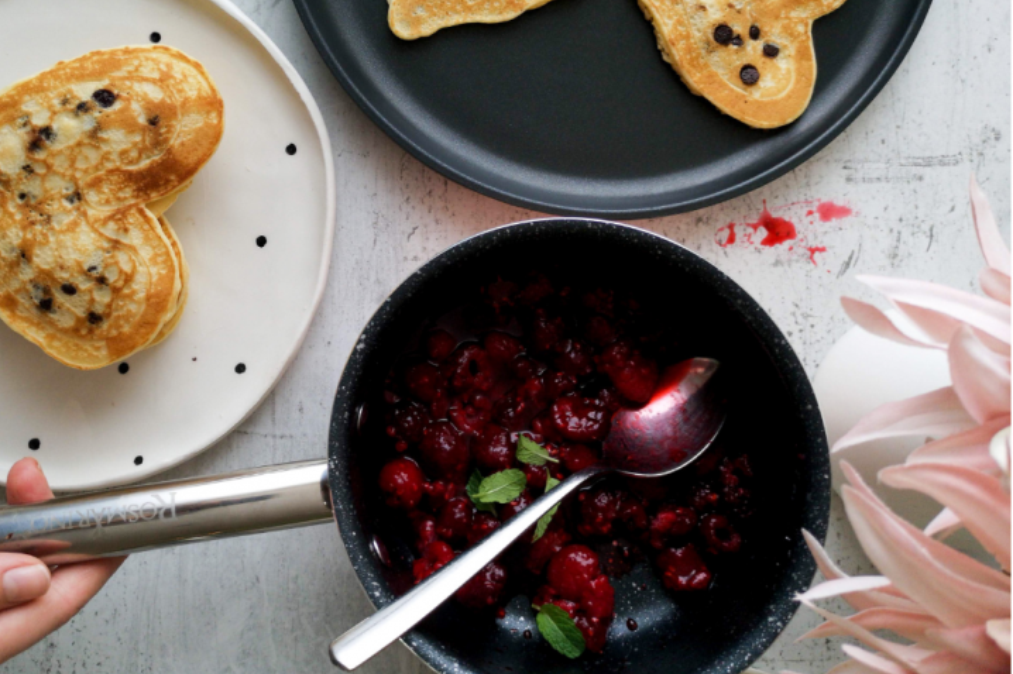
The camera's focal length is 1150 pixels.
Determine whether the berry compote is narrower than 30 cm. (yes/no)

yes

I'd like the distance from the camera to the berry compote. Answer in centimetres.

43.6 cm

